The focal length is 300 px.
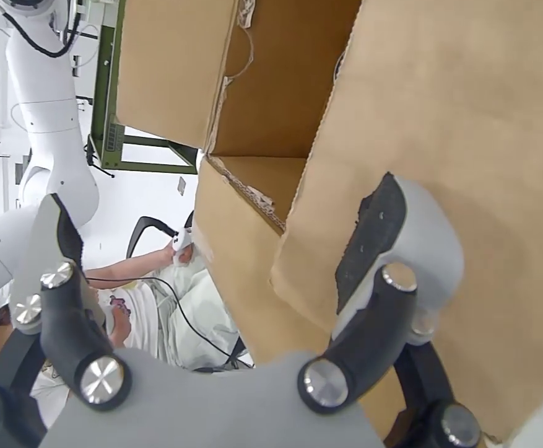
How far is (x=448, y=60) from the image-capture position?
12.2 cm

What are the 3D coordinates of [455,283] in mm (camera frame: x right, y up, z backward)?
(50, -16, -88)

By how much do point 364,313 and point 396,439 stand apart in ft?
0.102

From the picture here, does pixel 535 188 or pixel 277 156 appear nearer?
pixel 535 188

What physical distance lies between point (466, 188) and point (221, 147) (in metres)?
0.243

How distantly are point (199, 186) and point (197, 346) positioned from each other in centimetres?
56.5

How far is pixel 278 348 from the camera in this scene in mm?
249

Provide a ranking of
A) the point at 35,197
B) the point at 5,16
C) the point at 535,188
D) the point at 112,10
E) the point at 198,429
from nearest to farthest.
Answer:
the point at 198,429 → the point at 535,188 → the point at 5,16 → the point at 35,197 → the point at 112,10

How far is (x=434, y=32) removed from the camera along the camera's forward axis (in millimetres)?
124

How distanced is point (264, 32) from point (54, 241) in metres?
0.278

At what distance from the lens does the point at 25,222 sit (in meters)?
0.390

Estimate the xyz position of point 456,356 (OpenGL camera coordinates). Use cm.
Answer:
(8.0, -5.8, -14.4)

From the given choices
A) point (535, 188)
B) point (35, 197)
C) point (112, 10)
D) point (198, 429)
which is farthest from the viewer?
point (112, 10)

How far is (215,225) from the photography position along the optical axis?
0.316 meters

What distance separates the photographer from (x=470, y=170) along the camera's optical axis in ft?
0.413

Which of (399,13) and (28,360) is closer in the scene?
(28,360)

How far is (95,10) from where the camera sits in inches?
25.10

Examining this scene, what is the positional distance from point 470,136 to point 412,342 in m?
0.087

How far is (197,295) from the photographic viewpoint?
726mm

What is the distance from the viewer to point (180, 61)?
272mm

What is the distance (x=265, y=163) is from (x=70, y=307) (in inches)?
11.37

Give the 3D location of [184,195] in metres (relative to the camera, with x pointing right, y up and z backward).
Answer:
(-0.712, 0.220, -2.328)

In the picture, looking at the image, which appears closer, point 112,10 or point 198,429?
point 198,429
